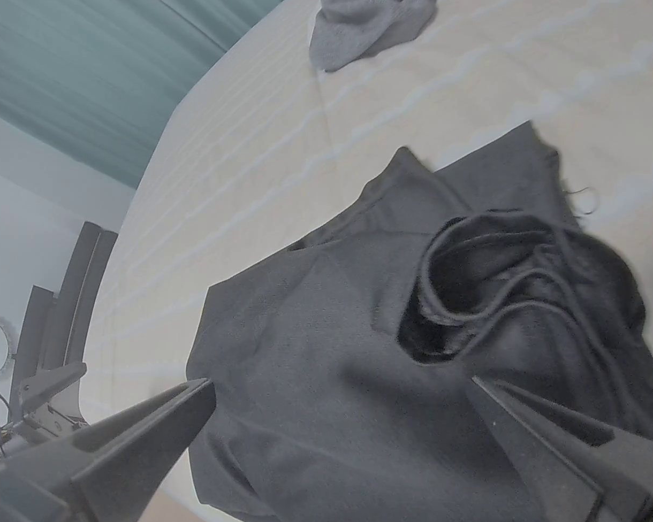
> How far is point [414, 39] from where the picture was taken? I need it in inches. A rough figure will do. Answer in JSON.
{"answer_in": 9}
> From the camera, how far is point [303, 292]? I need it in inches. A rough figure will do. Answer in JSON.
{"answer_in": 7}
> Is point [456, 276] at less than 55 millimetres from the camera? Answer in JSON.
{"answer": false}
